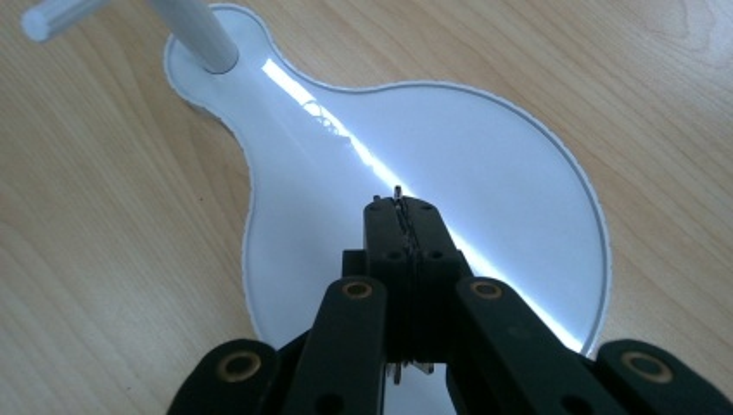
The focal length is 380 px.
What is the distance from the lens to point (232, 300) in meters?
0.188

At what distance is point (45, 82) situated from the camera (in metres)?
0.211

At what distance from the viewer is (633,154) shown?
0.185 meters

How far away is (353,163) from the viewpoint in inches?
7.20

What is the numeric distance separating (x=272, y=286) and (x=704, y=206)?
211mm

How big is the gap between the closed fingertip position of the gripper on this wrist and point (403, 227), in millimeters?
9

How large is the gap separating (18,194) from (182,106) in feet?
0.334

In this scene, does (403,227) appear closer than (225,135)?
Yes

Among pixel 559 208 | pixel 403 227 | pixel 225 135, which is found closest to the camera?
pixel 403 227

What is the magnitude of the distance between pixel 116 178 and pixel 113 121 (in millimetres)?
32

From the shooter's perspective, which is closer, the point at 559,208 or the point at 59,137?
the point at 559,208

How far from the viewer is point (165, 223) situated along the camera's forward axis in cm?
19.5

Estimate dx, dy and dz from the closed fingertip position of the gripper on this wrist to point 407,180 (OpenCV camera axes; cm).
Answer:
(1.1, -2.2, 6.9)

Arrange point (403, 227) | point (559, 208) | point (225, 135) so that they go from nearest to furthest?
point (403, 227) → point (559, 208) → point (225, 135)

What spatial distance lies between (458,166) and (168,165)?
15.1 cm

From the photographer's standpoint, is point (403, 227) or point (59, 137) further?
point (59, 137)

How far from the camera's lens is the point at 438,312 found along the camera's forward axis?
0.083 m

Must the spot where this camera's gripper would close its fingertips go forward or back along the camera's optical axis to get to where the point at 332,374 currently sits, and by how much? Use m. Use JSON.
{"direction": "back", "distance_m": 0.060}

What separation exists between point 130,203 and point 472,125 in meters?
0.182

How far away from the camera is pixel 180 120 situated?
0.664ft

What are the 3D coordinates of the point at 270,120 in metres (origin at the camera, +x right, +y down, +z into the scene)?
(-0.047, -0.044, 0.187)

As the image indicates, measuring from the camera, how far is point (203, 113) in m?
0.202

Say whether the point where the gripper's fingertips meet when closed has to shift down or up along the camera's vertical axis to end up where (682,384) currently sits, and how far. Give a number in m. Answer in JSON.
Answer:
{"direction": "down", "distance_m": 0.016}

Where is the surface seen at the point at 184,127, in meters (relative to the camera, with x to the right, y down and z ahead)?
(-0.098, -0.044, 0.202)

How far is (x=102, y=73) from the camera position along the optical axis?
0.686ft

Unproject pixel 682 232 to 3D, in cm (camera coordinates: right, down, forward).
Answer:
(15.3, 1.2, 17.9)

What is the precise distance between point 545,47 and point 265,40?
0.146 meters
